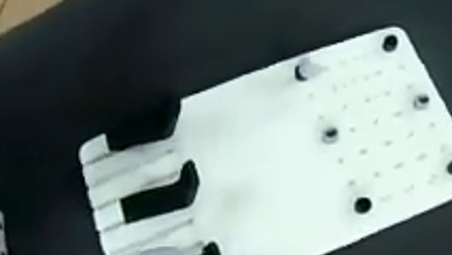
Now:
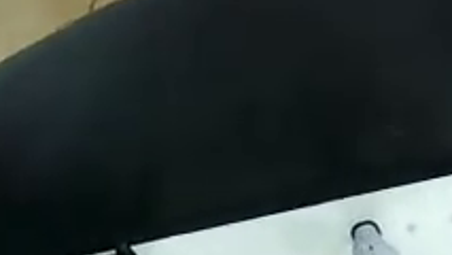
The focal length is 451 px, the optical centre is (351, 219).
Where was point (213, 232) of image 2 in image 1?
[213, 89]
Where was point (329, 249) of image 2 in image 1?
[282, 82]
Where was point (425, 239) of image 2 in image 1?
[333, 72]
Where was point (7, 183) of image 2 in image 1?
[34, 106]
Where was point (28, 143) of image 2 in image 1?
[51, 75]
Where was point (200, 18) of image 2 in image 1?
out of view
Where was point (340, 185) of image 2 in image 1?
[282, 57]
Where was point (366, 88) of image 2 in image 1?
[288, 9]
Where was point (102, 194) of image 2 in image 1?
[126, 90]
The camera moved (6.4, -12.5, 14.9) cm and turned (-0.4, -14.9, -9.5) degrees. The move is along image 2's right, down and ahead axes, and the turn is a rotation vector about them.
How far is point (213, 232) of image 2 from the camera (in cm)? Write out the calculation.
In image 1: (213, 89)
Lens distortion: too large to triangulate
Estimated depth ≈ 21.0 cm
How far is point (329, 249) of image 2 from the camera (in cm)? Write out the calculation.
In image 1: (282, 82)
Lens distortion: too large to triangulate
Estimated depth ≈ 20.0 cm
